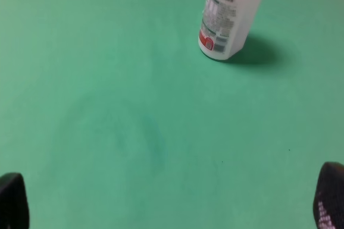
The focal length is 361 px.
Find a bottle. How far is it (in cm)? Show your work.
Location: (231, 11)
Opposite edges: (205, 3), (255, 13)
Size in pixels = sqrt((255 - 205)^2 + (13 - 3)^2) = 51 px
Real size ≈ 5.6 cm
Distance = focal length * real size / size in pixels = 361 * 5.6 / 51 = 39.6 cm
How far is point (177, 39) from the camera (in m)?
0.468
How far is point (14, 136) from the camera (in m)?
0.385
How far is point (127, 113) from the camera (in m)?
0.407
